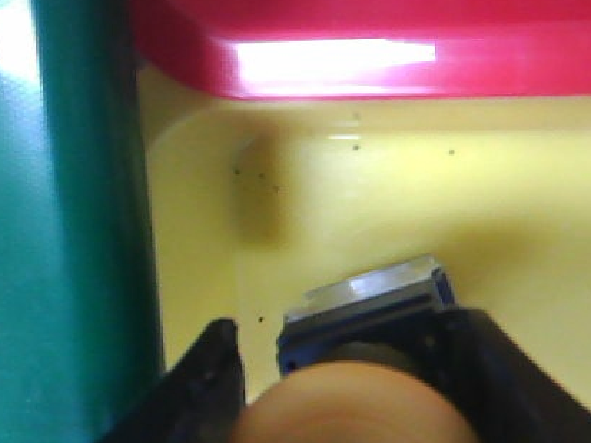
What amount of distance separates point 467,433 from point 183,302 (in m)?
0.097

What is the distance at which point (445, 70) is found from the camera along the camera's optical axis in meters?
0.127

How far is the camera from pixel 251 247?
0.181 m

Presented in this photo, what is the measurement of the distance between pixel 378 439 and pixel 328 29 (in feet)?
0.254

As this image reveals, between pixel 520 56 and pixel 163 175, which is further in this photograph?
pixel 163 175

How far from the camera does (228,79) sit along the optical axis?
13.8 centimetres

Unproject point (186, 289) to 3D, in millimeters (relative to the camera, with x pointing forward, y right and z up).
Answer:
(175, -26, -16)

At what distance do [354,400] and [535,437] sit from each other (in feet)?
0.078

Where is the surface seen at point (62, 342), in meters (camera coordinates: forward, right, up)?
(0.123, -0.039, -0.020)

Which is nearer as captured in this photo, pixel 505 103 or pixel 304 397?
pixel 304 397

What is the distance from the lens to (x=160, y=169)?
6.19 inches

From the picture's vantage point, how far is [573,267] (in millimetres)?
162

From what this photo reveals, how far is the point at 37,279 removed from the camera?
0.393ft

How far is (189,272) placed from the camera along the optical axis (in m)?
0.174

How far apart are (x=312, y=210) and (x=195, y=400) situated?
88 mm

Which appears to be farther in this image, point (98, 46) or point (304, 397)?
point (98, 46)

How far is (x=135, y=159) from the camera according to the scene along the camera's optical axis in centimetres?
13.0

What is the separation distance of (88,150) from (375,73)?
5.3cm

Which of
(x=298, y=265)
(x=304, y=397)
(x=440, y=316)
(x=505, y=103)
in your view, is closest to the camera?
(x=304, y=397)

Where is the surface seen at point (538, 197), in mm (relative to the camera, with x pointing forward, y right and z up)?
(159, 56, 5)

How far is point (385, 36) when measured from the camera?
0.129 metres

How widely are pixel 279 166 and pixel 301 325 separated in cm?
5.2

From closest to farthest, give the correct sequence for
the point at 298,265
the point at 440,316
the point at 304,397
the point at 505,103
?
1. the point at 304,397
2. the point at 440,316
3. the point at 505,103
4. the point at 298,265
